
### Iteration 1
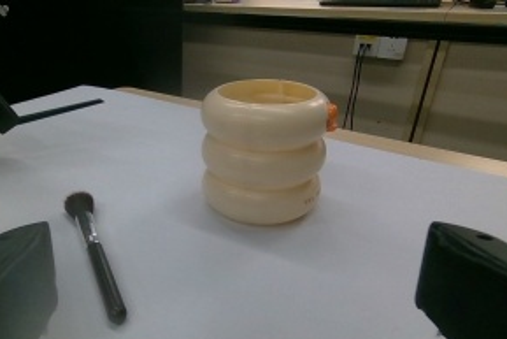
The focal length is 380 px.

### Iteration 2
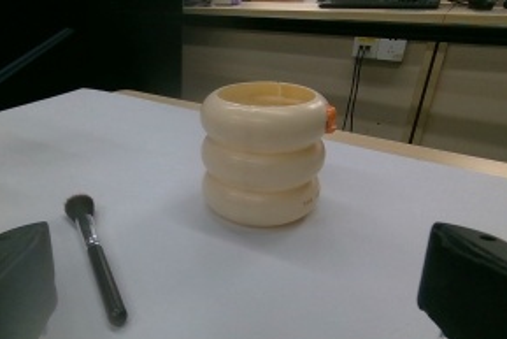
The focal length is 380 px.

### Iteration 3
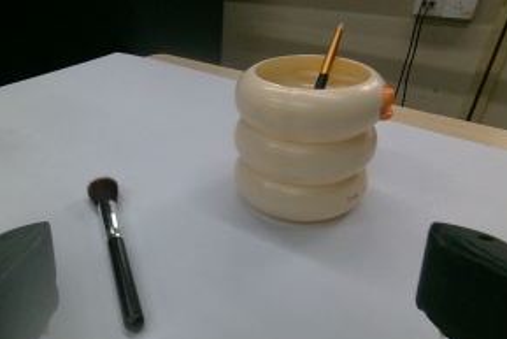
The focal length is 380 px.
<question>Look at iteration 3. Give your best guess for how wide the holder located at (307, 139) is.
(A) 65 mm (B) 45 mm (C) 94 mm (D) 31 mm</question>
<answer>(C)</answer>
